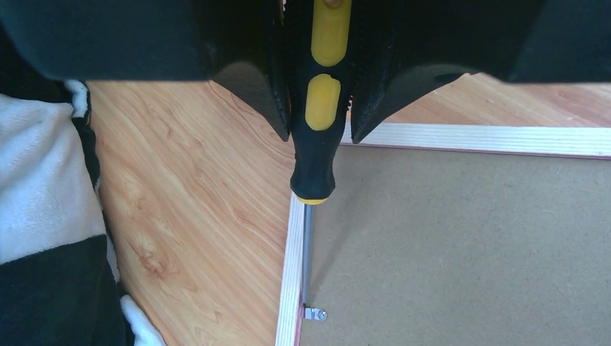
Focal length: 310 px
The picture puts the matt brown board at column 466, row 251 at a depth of 17.9 cm.
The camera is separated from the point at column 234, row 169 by 25.9 cm.
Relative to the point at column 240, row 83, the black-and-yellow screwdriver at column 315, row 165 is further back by 5.4 cm.
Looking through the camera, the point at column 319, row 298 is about 21.4 cm away.
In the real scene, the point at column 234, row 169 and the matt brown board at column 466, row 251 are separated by 18.1 cm, point to point.
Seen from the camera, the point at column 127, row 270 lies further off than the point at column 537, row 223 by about 13.7 cm.
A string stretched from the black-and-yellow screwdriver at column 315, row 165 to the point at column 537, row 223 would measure 12.9 cm.
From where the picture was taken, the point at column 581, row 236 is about 16.0 cm away.
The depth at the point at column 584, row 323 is 15.8 cm.
